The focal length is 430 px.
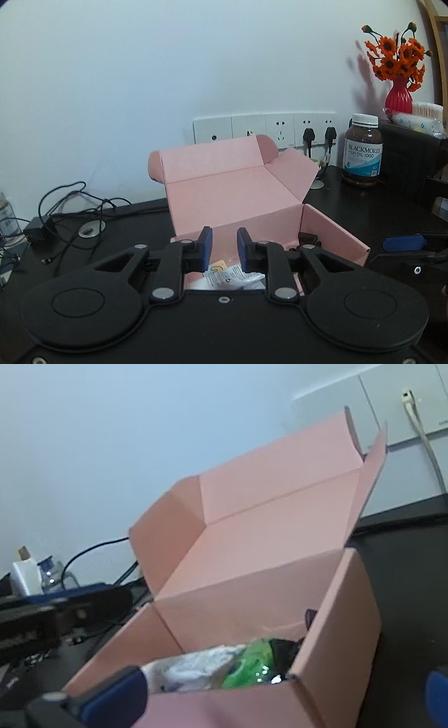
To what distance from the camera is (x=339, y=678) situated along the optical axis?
7.30 inches

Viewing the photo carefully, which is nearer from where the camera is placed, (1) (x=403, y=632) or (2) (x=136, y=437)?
(1) (x=403, y=632)

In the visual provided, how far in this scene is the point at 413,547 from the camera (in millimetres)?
348

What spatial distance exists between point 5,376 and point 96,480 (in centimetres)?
30.8

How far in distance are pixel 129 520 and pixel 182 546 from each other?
324 millimetres

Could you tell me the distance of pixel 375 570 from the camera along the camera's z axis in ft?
1.127

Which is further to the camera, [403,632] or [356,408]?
[356,408]

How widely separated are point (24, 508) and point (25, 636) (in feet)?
2.455

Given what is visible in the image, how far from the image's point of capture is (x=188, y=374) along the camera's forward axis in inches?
21.20

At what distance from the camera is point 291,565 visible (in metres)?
0.277

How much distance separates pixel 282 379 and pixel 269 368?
0.069 ft

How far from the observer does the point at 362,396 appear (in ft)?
1.449

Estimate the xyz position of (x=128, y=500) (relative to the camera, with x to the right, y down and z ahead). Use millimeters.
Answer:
(-153, -73, 673)

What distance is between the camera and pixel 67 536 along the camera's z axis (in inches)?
30.83

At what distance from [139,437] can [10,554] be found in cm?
50.9

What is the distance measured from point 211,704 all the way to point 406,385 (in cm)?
38.8

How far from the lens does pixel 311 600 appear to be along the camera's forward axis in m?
0.280

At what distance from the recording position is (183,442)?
22.98 inches

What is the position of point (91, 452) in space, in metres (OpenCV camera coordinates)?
(-0.219, -0.152, 0.673)

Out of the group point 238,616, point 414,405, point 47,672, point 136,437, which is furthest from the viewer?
point 136,437

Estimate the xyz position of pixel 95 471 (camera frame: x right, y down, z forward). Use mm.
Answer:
(-214, -123, 685)

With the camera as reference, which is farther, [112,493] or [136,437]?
[112,493]

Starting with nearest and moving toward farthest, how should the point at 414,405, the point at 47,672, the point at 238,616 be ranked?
the point at 238,616
the point at 414,405
the point at 47,672
